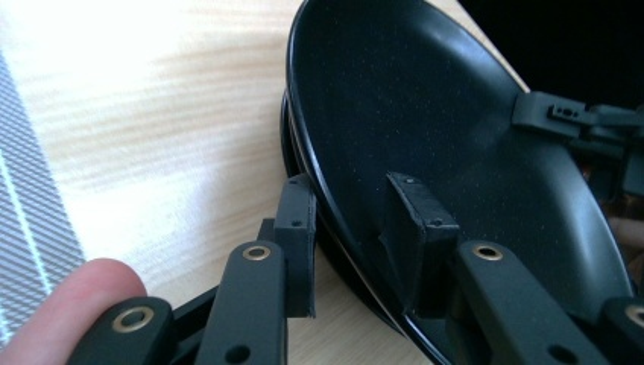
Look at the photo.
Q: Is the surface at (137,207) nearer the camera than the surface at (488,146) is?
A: yes
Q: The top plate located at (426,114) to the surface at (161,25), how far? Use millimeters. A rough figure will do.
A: 163
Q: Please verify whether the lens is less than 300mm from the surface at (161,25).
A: yes
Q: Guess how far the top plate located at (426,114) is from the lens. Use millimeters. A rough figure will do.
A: 201
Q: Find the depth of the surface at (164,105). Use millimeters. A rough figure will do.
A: 165
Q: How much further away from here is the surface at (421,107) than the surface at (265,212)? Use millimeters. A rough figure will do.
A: 37
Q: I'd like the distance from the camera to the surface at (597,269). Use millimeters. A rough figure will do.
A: 186
